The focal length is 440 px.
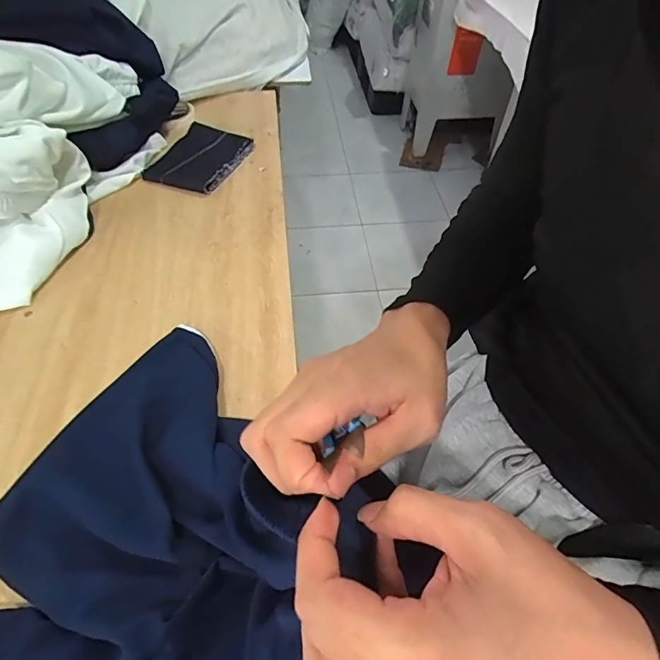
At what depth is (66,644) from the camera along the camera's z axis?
33.2 cm

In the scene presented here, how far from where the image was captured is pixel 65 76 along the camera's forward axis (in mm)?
648

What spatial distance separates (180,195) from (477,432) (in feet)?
1.970

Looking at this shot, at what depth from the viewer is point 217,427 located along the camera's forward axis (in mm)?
454

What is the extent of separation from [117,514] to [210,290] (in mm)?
302

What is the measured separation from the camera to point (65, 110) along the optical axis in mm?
651

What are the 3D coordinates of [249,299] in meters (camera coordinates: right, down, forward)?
(-0.107, -0.040, 0.587)

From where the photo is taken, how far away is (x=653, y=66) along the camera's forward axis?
0.239 meters

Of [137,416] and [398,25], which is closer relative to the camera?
[137,416]

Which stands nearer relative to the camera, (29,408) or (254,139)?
(29,408)

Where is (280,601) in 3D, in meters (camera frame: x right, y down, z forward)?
(-0.034, 0.188, 0.306)

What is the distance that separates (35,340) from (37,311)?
0.052m

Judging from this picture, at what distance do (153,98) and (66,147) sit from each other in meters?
0.211

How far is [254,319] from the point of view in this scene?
56.7 cm

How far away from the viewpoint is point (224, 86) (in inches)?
36.95

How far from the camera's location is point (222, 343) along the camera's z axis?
54.1cm

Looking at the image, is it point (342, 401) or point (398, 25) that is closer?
point (342, 401)

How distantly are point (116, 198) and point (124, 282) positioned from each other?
0.671 ft

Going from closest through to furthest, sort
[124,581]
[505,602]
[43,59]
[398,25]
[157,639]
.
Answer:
[505,602], [157,639], [124,581], [43,59], [398,25]

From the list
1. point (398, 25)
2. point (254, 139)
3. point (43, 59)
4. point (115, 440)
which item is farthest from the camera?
point (398, 25)

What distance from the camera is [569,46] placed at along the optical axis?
0.852 ft

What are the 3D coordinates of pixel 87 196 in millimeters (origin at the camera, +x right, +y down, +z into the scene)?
(-381, -209, 693)

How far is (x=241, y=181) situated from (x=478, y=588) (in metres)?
0.714
